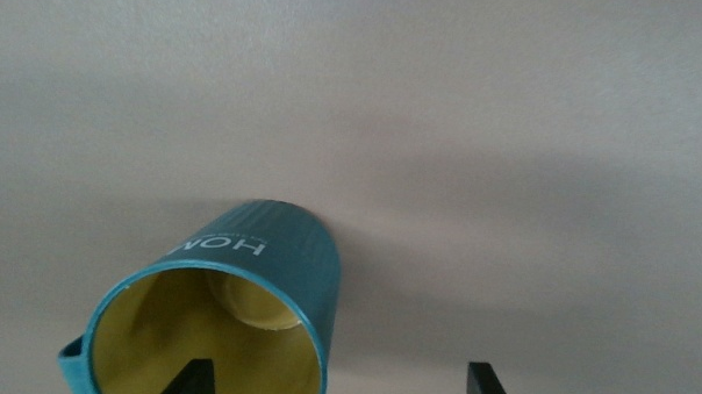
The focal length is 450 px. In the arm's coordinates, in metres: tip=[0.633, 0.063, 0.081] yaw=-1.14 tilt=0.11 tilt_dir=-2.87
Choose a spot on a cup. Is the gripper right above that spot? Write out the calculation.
Cup: pixel (221, 324)
Spot straight below the gripper: (356, 281)
Gap right in the picture ~ -0.072 m
Gap up in the picture ~ -0.018 m
Picture right, in the arm's axes = (cos(yaw), sin(yaw)) = (cos(-1.14), sin(-1.14)) = (0.418, -0.909)
Picture up, in the arm's axes = (-sin(yaw), cos(yaw)) = (0.909, 0.418)
Move = gap right * picture right + gap up * picture up = -0.072 * (0.418, -0.909) + (-0.018) * (0.909, 0.418) = (-0.046, 0.058) m
New position = tip + move = (0.633, 0.063) + (-0.046, 0.058) = (0.587, 0.121) m
Distance to move = sqrt((-0.046)**2 + 0.058**2) = 0.074 m
Lined up (within 0.02 m)? 0.074 >= 0.02, so no
